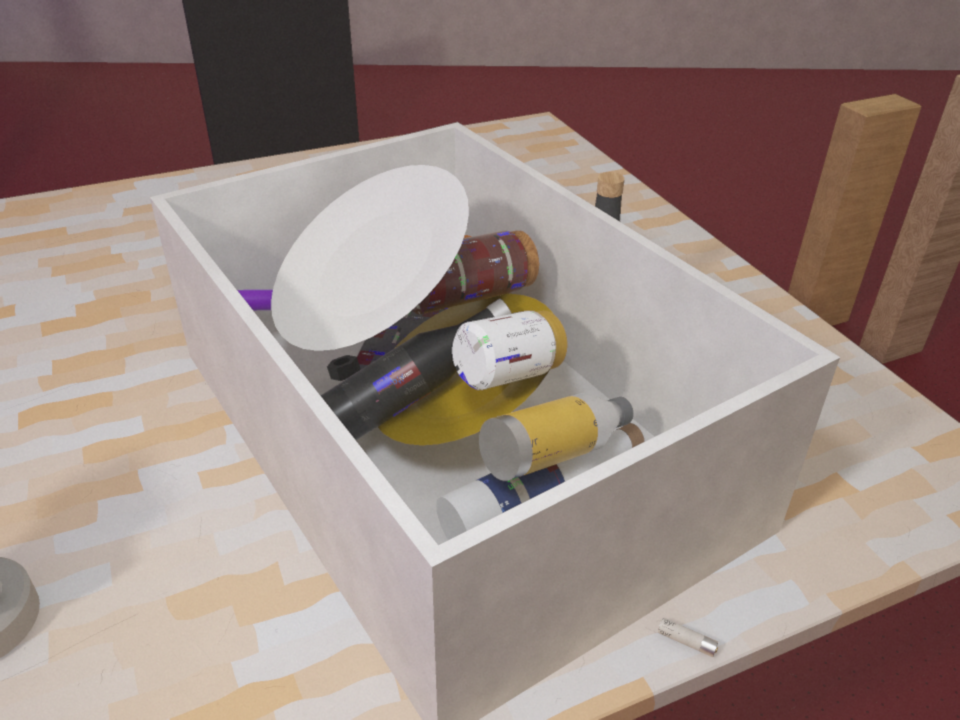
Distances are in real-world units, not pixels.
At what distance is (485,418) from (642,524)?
222mm

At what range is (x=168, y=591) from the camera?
30.45 inches

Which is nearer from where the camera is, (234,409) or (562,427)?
(562,427)

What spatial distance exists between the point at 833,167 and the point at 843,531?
53.13 inches

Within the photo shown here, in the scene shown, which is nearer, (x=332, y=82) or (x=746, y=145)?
(x=332, y=82)

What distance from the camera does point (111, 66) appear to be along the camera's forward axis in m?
3.763

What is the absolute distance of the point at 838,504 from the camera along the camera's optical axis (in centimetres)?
86.9

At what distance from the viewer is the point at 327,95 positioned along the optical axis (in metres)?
2.741

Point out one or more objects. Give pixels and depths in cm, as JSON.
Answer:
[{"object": "plate", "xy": [369, 257], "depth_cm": 91.5}]

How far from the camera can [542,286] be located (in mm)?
1034

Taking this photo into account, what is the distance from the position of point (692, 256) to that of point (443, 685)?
83.5 centimetres

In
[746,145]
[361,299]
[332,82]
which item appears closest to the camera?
[361,299]

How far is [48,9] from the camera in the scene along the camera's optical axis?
3666 millimetres

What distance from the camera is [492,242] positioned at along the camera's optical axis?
3.044ft

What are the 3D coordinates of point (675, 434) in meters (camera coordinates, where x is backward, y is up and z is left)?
(-0.627, -0.056, -0.146)

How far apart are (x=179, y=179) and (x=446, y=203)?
757 mm

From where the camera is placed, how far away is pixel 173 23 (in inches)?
145.92

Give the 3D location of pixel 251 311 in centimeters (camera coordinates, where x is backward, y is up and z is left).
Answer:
(-74.8, 4.3, 20.4)
